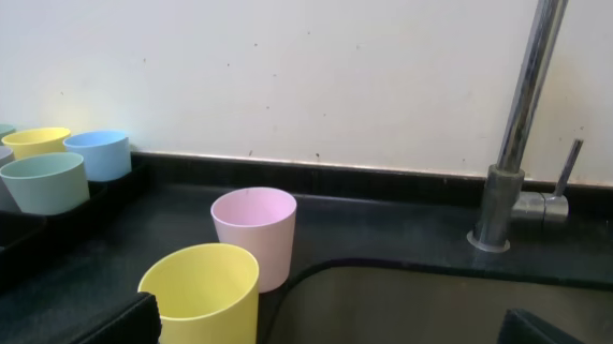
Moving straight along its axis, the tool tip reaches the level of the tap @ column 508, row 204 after 25.0 centimetres.
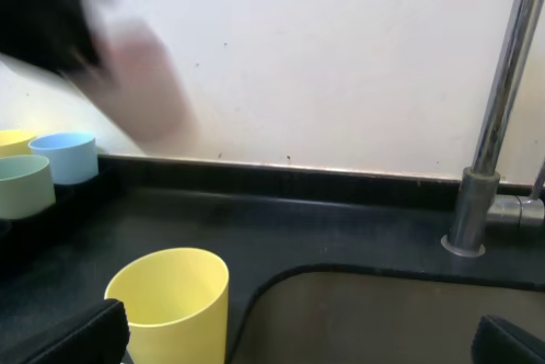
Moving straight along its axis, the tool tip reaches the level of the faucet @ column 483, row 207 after 24.9 centimetres.
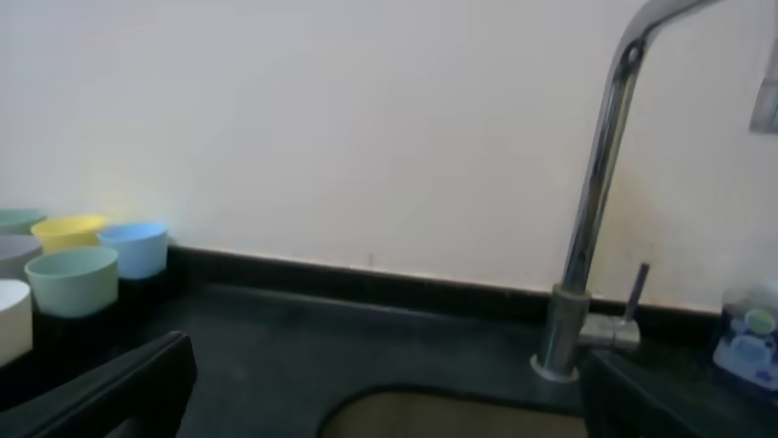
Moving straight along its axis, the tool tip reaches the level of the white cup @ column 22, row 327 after 17.5 centimetres.
